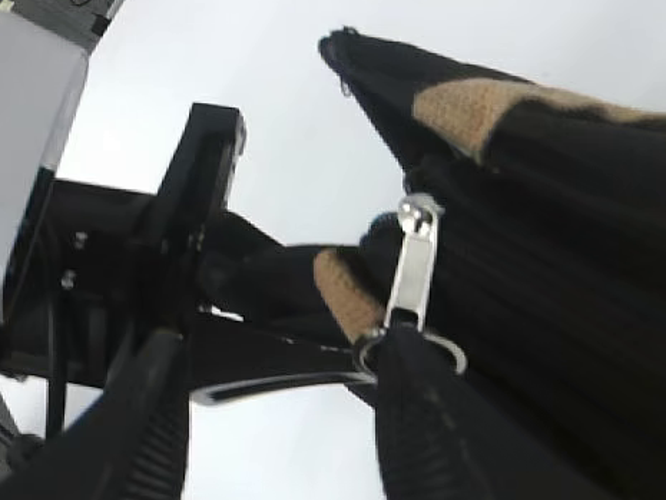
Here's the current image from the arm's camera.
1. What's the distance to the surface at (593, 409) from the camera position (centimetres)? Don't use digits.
fifteen centimetres
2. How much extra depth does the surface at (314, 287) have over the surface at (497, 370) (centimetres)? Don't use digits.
four centimetres
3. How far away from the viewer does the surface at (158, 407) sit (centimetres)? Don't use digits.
nine centimetres
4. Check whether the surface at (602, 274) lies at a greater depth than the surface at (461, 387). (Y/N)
Y
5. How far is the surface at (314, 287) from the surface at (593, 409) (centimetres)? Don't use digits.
eight centimetres
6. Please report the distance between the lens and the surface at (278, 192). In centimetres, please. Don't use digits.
forty-three centimetres
